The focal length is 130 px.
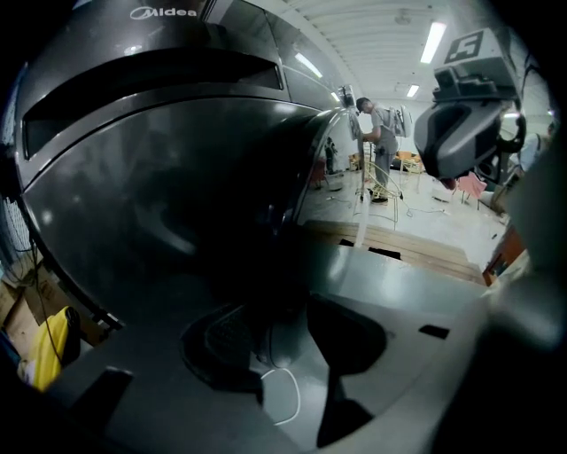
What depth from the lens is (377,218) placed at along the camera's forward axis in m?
1.581

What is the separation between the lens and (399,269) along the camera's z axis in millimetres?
664

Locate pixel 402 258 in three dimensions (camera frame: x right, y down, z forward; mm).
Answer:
(904, 235, 798)

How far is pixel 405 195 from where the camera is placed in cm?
205.8

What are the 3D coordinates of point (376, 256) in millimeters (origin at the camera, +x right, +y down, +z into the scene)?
(632, 197, 781)

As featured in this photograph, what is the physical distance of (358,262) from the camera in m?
0.771

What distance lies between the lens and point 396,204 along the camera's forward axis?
1.835m

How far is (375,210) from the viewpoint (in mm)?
1783

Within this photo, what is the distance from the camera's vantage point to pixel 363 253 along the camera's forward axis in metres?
0.830

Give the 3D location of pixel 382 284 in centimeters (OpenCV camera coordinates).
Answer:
(54.9, 31.4, 60.7)

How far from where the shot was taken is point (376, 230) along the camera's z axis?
122.2cm

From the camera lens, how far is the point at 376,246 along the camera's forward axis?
0.982 m
